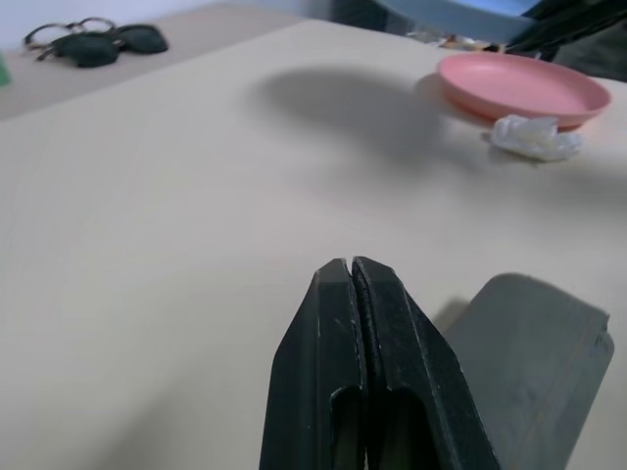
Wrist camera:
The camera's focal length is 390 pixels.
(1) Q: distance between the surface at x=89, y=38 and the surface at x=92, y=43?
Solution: 0.01 metres.
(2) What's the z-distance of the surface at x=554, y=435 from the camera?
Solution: 0.14 metres.
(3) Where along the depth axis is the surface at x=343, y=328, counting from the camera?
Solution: 0.07 metres.
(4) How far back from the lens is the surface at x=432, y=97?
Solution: 0.44 metres.
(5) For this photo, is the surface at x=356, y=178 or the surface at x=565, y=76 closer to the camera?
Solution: The surface at x=356, y=178.
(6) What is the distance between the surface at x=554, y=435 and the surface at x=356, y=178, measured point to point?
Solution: 0.21 metres.
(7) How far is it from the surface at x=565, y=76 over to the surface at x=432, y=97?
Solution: 0.18 metres.
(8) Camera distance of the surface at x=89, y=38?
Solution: 0.48 metres.
